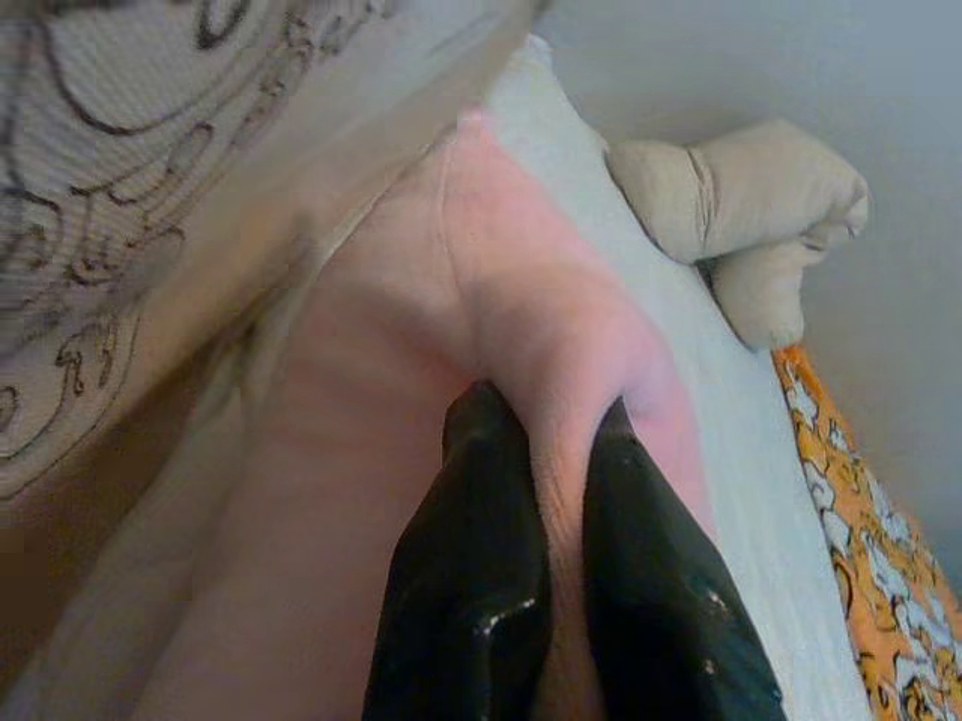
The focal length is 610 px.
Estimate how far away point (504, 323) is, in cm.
9.1
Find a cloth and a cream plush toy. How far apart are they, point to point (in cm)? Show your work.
Cloth: pixel (904, 612), depth ≈ 98.6 cm
Cream plush toy: pixel (762, 199), depth ≈ 96.4 cm
Offset in the image plane ≈ 71.0 cm
Depth offset = 98.6 − 96.4 = 2.2 cm
Total distance = √(offset in the image plane² + depth offset²) = √(71.0² + 2.2²) = 71.0 cm
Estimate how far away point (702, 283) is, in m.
1.061
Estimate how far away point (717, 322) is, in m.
1.014
